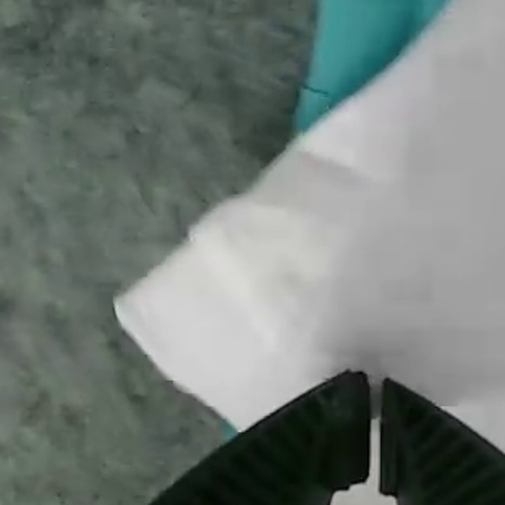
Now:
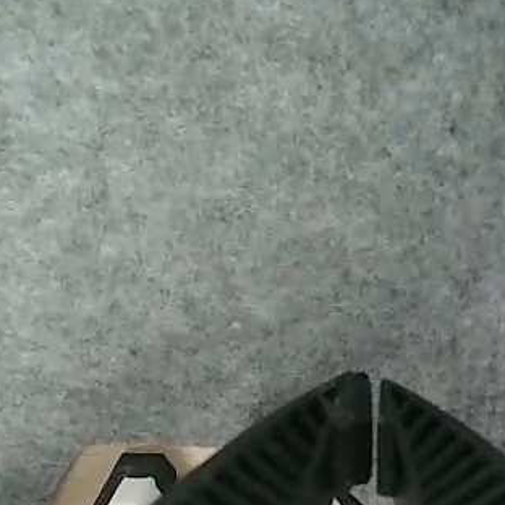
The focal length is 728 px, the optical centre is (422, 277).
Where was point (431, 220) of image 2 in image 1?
out of view
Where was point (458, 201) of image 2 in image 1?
out of view
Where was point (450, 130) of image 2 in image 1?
out of view
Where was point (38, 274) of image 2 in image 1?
out of view
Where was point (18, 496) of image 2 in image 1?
out of view
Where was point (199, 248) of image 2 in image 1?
out of view
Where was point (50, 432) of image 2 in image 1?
out of view
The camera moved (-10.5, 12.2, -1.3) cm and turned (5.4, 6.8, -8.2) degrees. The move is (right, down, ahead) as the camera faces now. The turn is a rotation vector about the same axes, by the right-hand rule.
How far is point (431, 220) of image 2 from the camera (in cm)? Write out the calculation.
Match in image 1: out of view, so can't triangulate
Depth by eye ≈ 21.5 cm
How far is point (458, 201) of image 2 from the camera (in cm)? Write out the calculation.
Match in image 1: out of view, so can't triangulate
Depth by eye ≈ 21.3 cm
